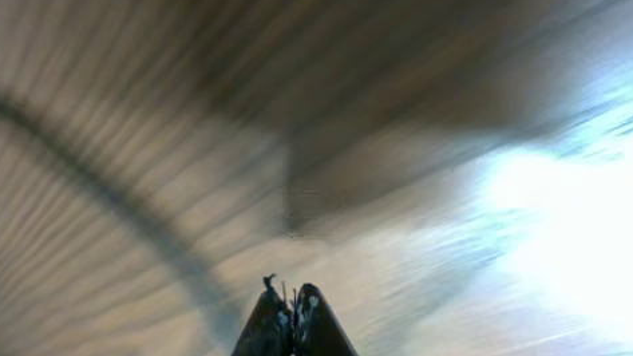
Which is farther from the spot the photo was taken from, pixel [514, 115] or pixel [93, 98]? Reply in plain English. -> It would be pixel [93, 98].
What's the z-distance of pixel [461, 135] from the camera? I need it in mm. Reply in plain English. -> Close to 84 mm.
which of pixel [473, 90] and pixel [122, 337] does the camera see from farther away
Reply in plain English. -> Pixel [122, 337].
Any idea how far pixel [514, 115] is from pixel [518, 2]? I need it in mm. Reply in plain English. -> Close to 20 mm.
